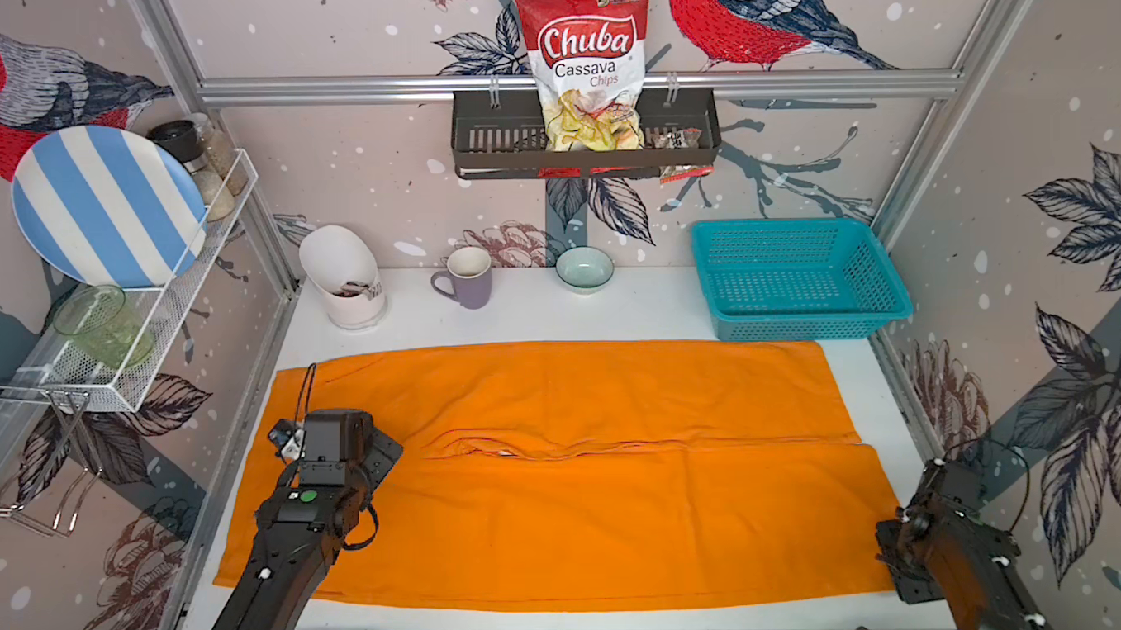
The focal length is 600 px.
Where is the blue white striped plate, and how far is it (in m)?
(116, 210), 0.748 m
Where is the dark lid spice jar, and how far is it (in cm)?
(181, 136), 80.5 cm
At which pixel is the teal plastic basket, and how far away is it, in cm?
(786, 278), 123.5 cm
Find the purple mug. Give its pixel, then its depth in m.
(469, 268), 1.170 m
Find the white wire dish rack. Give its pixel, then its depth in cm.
(53, 375), 64.8 cm
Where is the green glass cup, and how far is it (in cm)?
(100, 314), 72.0 cm
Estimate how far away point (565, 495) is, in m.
0.934
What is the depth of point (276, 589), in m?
0.502
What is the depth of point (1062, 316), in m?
0.795
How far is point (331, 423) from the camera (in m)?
0.646
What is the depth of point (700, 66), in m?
0.967
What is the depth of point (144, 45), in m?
0.861
